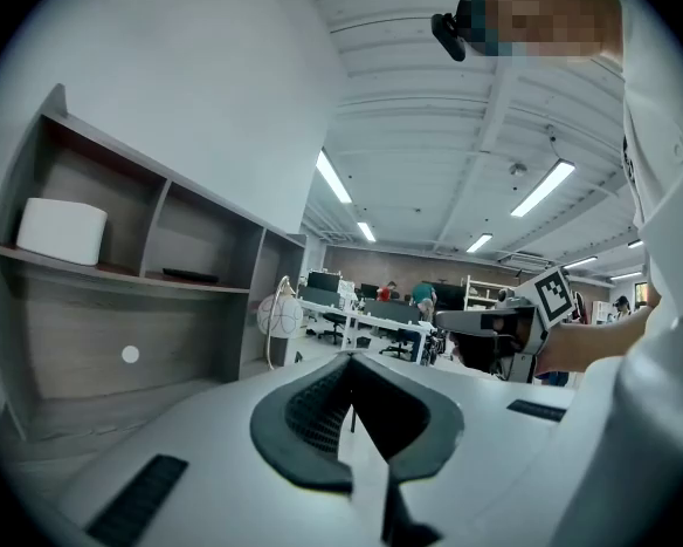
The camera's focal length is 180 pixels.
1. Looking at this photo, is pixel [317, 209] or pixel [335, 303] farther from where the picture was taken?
pixel [317, 209]
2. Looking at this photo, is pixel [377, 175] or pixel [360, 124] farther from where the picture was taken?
pixel [377, 175]
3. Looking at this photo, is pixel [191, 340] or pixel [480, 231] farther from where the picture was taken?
pixel [480, 231]
